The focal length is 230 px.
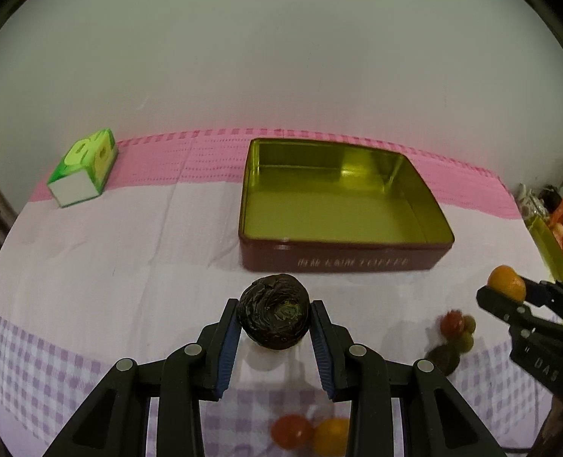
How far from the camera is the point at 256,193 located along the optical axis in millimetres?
293

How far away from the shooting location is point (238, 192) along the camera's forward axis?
290 mm

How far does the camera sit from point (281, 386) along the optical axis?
154 millimetres

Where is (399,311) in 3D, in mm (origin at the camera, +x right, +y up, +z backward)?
(119, -81, -202)

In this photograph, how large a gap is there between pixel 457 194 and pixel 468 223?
0.074 m

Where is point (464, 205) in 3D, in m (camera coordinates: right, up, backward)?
(0.332, 0.049, -0.325)

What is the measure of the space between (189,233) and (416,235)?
0.278 meters

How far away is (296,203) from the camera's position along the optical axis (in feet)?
0.940

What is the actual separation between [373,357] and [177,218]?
0.253 m

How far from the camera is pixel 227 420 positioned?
0.130 meters

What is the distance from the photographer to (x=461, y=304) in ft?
0.675

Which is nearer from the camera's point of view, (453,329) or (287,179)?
(453,329)

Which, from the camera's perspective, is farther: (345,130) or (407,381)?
(345,130)

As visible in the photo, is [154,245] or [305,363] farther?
[154,245]

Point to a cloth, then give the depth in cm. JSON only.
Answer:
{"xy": [141, 254], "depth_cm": 22.2}

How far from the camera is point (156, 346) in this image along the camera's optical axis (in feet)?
0.533

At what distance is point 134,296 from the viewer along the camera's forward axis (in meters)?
0.190

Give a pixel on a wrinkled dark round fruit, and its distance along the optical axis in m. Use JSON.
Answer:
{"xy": [273, 311], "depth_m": 0.099}

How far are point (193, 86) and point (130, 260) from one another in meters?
0.303
